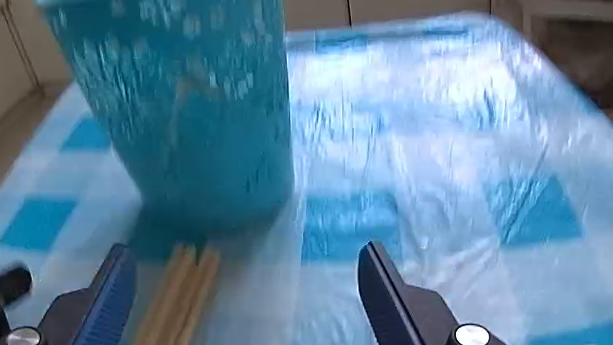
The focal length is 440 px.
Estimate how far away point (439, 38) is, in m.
0.396
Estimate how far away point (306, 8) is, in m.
1.069
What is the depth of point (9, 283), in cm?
18.5
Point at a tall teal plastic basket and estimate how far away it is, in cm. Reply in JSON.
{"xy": [178, 63], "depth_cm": 18.2}
